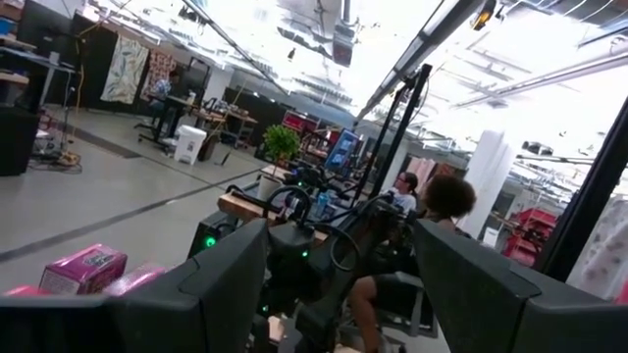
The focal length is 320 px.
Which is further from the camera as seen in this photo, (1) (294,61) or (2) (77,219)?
(1) (294,61)

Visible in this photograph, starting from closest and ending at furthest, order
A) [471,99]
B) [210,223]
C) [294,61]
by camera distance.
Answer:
[210,223] → [471,99] → [294,61]

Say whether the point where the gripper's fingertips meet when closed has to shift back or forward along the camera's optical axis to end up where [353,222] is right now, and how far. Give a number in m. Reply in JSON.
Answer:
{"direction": "forward", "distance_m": 0.510}

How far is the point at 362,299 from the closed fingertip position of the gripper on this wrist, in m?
2.062

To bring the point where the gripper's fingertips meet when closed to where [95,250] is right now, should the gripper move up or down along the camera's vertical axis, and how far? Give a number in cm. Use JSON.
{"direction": "down", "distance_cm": 6.1}

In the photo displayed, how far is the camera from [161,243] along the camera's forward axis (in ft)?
8.787

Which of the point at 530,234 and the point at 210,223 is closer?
the point at 210,223

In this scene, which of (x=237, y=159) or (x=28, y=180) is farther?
(x=237, y=159)

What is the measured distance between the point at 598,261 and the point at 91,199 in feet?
14.717

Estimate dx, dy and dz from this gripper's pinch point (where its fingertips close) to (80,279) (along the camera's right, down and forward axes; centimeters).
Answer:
(-24.1, 8.0, 19.9)

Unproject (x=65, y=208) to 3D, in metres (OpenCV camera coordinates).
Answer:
(-2.100, 0.245, 2.632)

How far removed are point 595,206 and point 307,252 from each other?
535mm

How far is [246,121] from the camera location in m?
5.640

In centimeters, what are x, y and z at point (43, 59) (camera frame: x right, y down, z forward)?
(-285.7, -125.7, 329.8)

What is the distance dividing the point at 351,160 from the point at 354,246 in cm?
290.4

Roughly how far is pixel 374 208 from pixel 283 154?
1.353 m

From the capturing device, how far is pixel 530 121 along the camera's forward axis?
4.708m

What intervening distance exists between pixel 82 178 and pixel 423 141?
468.9cm

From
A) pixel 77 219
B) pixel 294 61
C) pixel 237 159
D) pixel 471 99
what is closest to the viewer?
pixel 77 219

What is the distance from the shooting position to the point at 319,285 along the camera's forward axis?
0.491 meters

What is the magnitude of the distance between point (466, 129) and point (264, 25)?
3.713m

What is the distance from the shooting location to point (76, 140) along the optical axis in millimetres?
4410

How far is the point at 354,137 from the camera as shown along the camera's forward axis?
338.3 centimetres

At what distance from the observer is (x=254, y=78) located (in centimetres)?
551.6

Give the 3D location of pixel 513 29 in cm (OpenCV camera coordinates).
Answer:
(200.7, -151.7, 319.4)

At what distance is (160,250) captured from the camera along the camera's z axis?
8.437 ft

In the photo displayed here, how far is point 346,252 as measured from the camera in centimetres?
58.1
